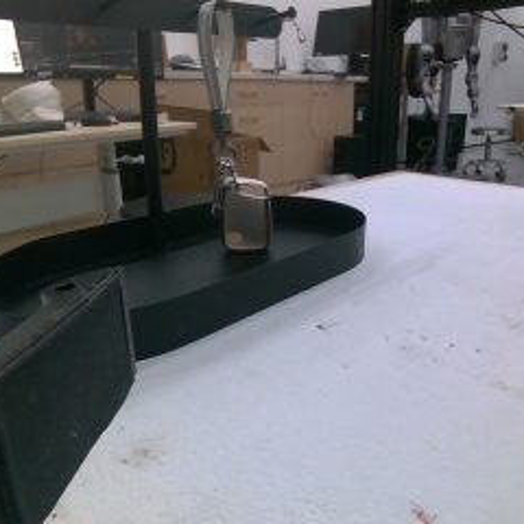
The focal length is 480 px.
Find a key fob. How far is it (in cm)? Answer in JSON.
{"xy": [247, 199], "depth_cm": 37.8}
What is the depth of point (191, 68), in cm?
262.3
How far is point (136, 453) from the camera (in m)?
0.19
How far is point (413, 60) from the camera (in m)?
3.47
